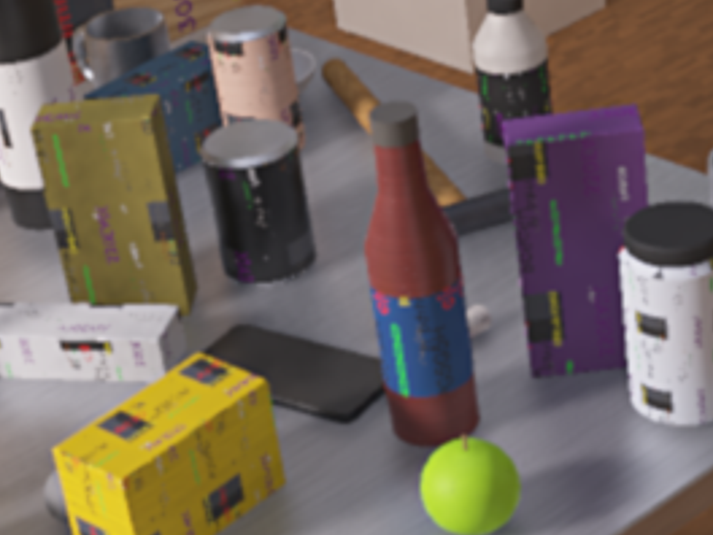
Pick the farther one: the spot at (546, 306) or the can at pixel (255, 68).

The can at pixel (255, 68) is more distant.

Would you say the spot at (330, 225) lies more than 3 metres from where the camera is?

Nope.

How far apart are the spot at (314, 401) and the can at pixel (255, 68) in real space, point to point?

Best guess: 0.39 metres.

